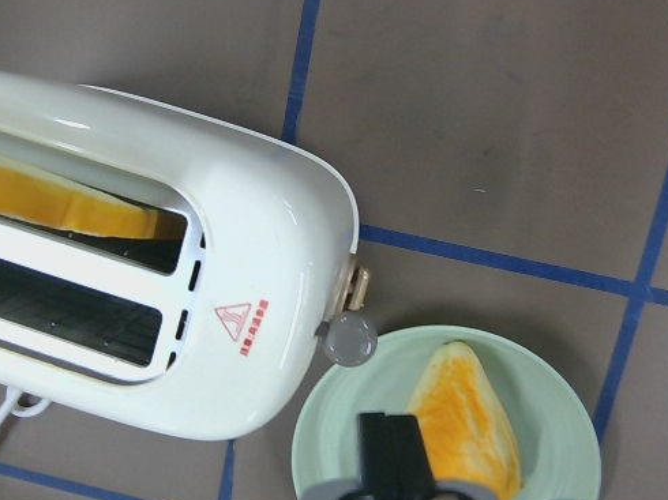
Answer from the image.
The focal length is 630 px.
Q1. For this photo, is point (282, 348) or point (430, 10) closer to the camera?
A1. Point (282, 348)

Q2. nearer the camera? point (261, 353) or point (505, 2)
A2. Point (261, 353)

Q3. Tell me the distance from the camera to point (477, 300). (in meters)
A3. 0.419 metres

Q4. Compute the norm of the vector from point (282, 348) to point (430, 10). (in meters)
A4. 0.237 metres

Q5. Tell me the distance from the camera to point (346, 124). (in meters)
A5. 0.403 metres

Q6. What distance separates point (346, 124) from point (477, 300)? (in meters)
A6. 0.145 metres

Q7. How much distance separates the camera from point (243, 44)? (in meters)
A7. 0.400 metres

Q8. How much is the distance from point (243, 44) to point (505, 2)? (in meters)
A8. 0.165 metres

